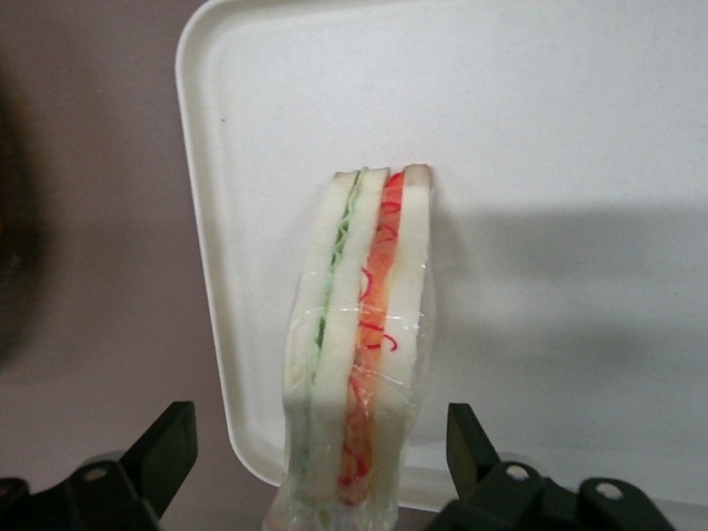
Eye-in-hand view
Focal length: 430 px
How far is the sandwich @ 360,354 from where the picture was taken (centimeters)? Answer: That's 15 cm.
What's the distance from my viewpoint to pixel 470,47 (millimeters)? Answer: The camera is 182 mm from pixel 470,47.
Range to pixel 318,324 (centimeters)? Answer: That's 16 cm.
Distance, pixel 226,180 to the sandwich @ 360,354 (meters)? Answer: Roughly 0.13 m.
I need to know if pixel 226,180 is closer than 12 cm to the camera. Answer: Nope.
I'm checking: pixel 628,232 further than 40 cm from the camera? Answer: Nope.
